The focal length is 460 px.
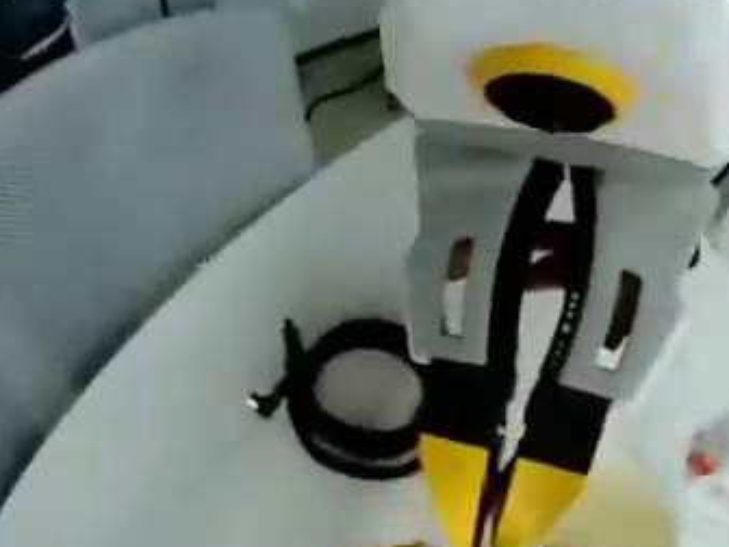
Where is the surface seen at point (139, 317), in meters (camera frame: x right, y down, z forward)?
(-0.176, 0.027, 0.326)

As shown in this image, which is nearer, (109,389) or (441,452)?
(441,452)

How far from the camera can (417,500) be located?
0.781 feet

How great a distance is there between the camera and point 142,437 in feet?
0.81

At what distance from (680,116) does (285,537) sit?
9.89 inches

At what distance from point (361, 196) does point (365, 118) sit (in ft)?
5.78

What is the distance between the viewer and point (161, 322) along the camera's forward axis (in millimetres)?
296

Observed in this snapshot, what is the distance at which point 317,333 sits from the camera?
302 millimetres

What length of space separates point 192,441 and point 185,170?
186 mm

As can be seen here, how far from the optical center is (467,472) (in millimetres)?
119

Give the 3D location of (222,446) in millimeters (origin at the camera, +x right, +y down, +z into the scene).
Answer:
(-87, 96, 248)

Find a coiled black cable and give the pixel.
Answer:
(352, 391)

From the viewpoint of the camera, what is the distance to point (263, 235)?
0.35m

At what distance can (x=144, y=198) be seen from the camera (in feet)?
0.98

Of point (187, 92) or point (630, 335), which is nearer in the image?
point (630, 335)

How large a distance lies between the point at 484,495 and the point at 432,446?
0.070ft

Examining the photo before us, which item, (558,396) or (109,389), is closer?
(558,396)

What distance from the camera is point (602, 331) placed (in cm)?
10.2
